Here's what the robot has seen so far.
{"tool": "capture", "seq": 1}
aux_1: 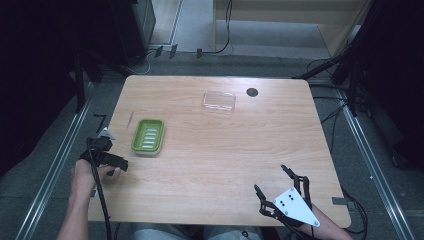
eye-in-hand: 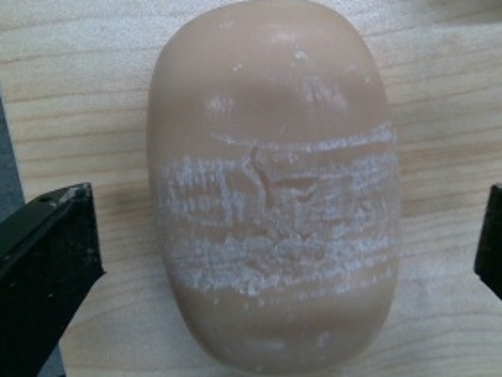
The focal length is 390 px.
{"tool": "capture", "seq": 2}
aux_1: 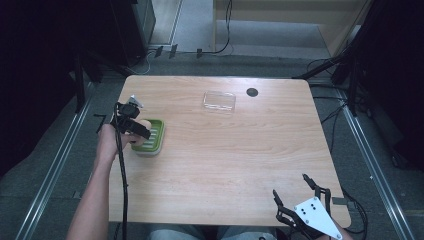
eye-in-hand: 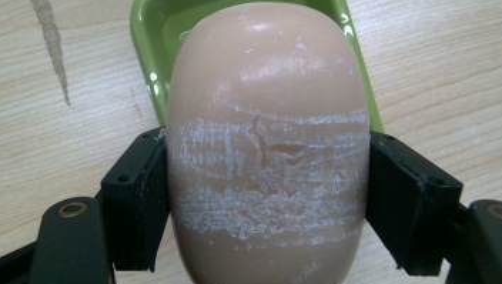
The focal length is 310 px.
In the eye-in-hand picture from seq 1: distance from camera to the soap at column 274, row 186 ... 0.08 metres
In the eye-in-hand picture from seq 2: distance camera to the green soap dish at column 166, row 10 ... 0.14 metres
